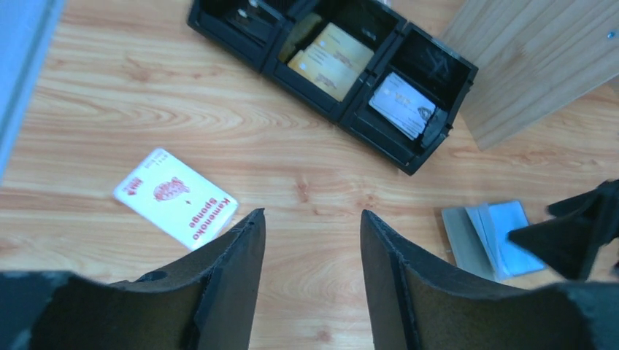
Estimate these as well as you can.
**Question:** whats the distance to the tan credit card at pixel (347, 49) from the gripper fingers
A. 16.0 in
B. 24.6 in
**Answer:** A

